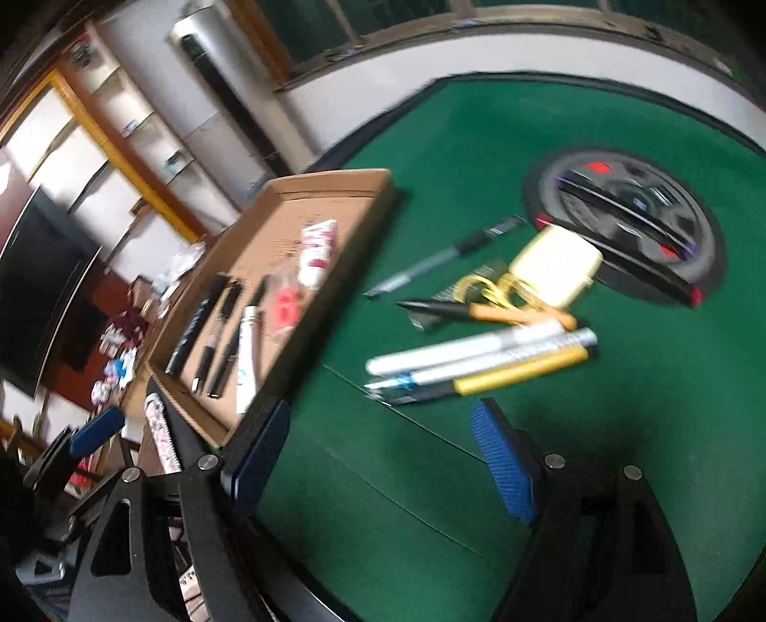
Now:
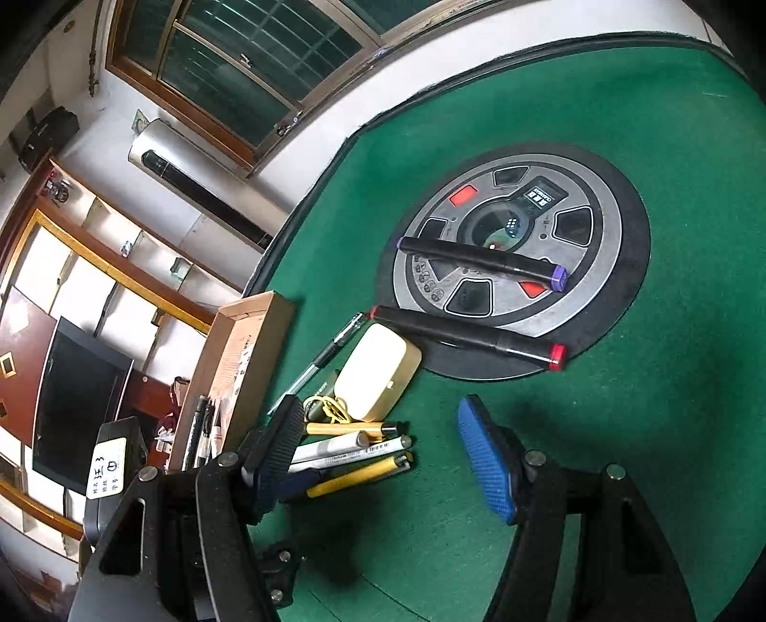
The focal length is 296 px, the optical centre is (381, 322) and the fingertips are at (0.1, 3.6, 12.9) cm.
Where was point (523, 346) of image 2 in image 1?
[677, 283]
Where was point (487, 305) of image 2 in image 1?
[638, 249]
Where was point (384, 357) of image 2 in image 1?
[581, 255]
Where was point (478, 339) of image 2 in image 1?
[649, 268]
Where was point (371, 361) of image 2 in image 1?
[566, 255]
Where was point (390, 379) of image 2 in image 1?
[588, 275]
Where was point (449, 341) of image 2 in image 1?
[618, 262]
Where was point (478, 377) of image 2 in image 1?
[640, 296]
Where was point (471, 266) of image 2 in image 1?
[626, 217]
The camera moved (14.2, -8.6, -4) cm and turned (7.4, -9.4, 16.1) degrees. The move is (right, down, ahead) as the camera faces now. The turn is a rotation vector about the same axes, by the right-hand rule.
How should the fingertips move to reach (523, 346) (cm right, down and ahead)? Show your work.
Same point in image 1: (677, 283)
Lens distortion: too large to triangulate
Depth ≈ 13.7 cm
Right of the camera ≈ 7.2 cm
Down from the camera ≈ 1.2 cm
From the fingertips = (right, down, depth) − fingertips = (7.2, 1.2, 13.7) − (0.1, 3.6, 12.9) = (7.1, -2.4, 0.8) cm
Between the fingers? no
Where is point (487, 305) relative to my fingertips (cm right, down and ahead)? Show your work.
Same point in image 1: (638, 249)
Lens distortion: too large to triangulate
Depth ≈ 17.9 cm
Right of the camera ≈ 6.7 cm
Down from the camera ≈ -1.1 cm
From the fingertips = (right, down, depth) − fingertips = (6.7, -1.1, 17.9) − (0.1, 3.6, 12.9) = (6.6, -4.7, 5.0) cm
Between the fingers? no
